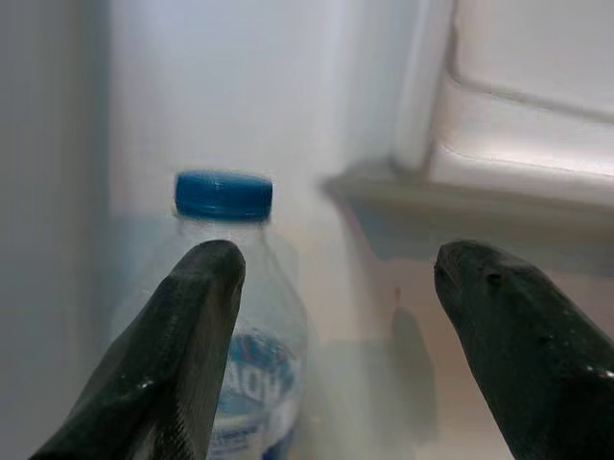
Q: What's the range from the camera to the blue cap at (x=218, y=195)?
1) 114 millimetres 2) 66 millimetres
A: 1
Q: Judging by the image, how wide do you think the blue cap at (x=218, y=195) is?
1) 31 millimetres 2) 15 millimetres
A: 2
